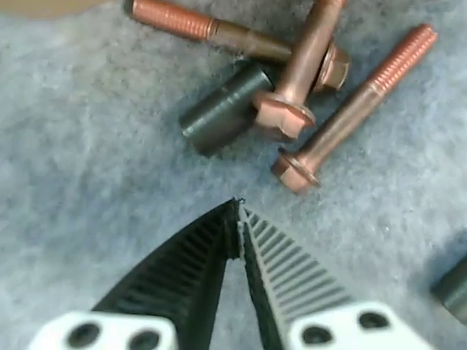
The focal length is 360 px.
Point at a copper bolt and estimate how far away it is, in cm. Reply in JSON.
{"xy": [296, 169], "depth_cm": 12.7}
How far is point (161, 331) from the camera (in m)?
0.07
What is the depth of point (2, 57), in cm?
13.0
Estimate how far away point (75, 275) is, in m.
0.15
